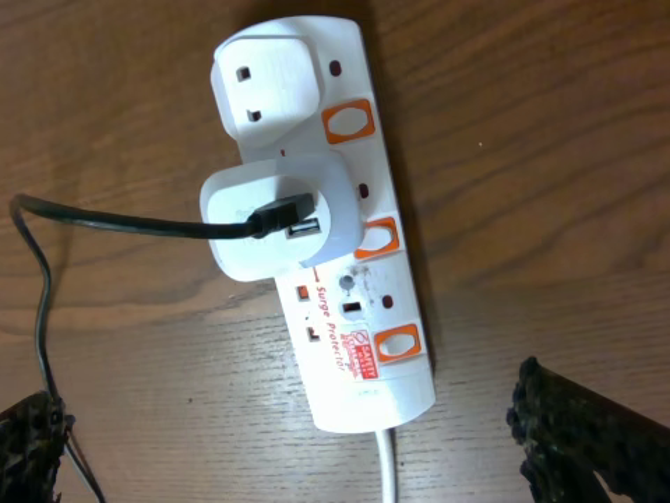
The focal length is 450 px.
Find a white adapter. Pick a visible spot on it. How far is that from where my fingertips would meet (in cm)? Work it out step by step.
Where the fingertips would meet: at (268, 416), depth: about 9.5 cm
White adapter: at (291, 71), depth: about 19.6 cm
Ahead = object depth - fingertip depth = 19.6 - 9.5 = 10.1 cm
Right of the fingertips: about 1.0 cm
Down from the fingertips: about -11.2 cm
Straight-line distance = sqrt(ahead^2 + right^2 + down^2) = sqrt(10.1^2 + 1.0^2 + (-11.2)^2) = 15.1 cm
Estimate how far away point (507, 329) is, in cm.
22.9
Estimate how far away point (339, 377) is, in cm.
23.1
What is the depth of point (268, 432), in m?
0.288
